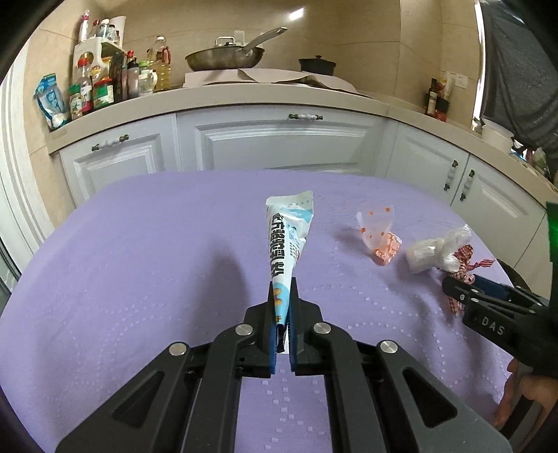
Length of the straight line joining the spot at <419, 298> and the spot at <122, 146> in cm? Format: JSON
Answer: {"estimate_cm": 69.4}
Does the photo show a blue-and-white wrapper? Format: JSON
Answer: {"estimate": true}
